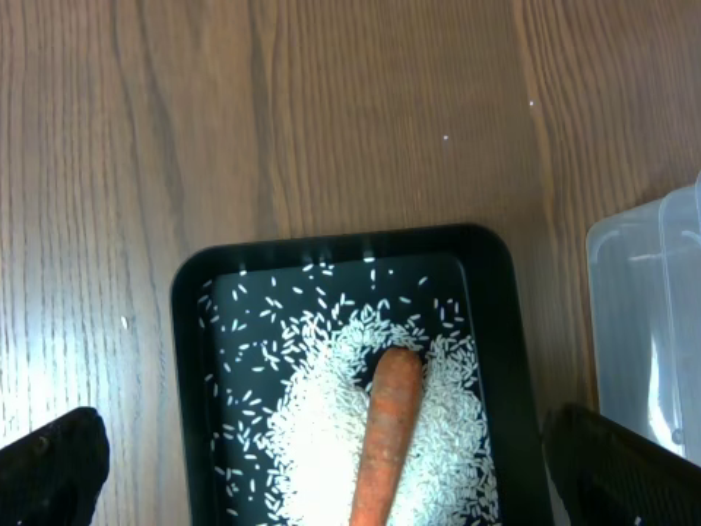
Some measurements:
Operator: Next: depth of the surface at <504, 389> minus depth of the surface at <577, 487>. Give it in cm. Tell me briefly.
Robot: Approximately 20.1 cm.
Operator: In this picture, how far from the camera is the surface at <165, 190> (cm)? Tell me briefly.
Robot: About 27.4 cm from the camera.
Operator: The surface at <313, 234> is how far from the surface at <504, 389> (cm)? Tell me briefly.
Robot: Estimated: 14.6 cm.
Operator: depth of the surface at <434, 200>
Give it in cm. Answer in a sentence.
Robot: The surface at <434, 200> sits about 31.3 cm away.
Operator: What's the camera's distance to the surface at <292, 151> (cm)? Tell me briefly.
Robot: 29.5 cm from the camera.
